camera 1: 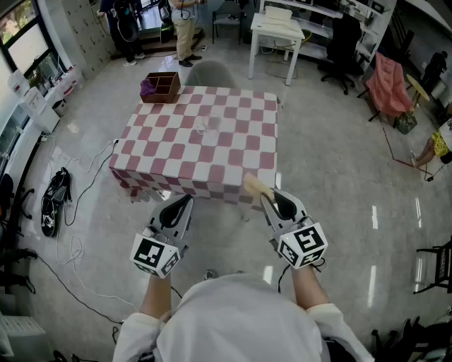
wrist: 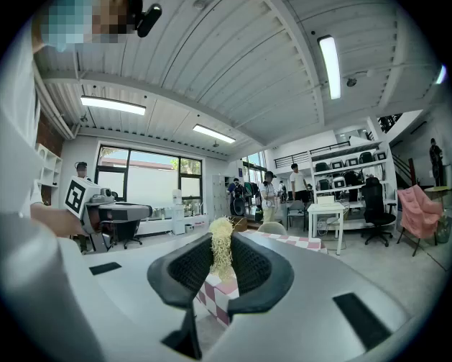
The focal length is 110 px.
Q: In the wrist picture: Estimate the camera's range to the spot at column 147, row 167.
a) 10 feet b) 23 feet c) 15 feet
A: a
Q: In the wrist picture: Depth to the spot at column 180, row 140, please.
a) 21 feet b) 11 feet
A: b
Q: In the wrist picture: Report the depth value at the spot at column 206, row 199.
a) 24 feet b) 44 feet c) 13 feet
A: c
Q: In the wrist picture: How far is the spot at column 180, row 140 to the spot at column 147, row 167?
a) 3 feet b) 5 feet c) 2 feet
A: b
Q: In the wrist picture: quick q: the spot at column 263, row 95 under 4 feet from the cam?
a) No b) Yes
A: a
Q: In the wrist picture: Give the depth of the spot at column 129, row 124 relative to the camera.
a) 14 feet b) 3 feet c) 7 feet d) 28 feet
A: c
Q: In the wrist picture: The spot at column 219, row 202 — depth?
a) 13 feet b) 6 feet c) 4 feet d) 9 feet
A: a
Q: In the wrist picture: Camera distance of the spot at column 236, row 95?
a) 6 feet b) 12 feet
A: a
